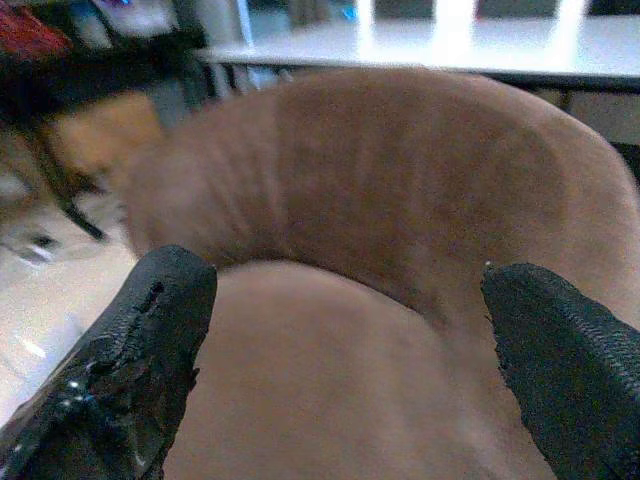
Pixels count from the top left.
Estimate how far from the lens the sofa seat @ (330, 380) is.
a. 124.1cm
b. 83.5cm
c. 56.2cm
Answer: c
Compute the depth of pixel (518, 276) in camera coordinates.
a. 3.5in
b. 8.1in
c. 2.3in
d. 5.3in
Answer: a
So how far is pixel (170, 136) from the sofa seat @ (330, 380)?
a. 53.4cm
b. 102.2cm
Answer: a
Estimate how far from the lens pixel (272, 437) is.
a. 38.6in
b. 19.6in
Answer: b
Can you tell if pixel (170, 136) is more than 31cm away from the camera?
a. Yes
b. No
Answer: a
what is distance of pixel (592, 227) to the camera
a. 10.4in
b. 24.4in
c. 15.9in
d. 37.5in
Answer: c
